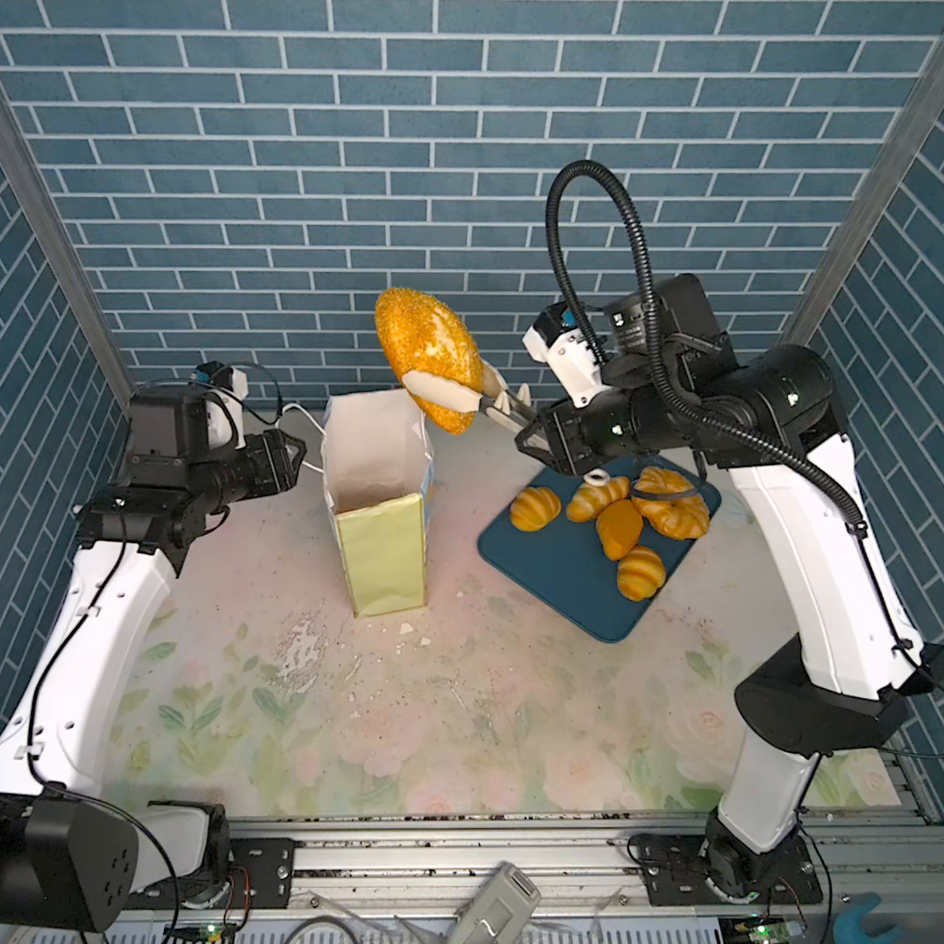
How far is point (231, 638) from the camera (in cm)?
95.5
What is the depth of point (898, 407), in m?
0.907
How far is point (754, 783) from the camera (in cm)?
59.7
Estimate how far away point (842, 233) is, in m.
0.995
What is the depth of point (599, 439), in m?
0.552
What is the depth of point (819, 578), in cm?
43.5
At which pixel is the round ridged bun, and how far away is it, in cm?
(534, 510), 104.8 cm
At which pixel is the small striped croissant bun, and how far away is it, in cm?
(642, 571), 97.8 cm
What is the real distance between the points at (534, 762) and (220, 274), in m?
0.876
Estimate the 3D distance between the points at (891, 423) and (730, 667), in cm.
41.6
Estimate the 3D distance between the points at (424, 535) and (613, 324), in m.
0.429
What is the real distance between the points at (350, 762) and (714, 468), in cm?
61.7
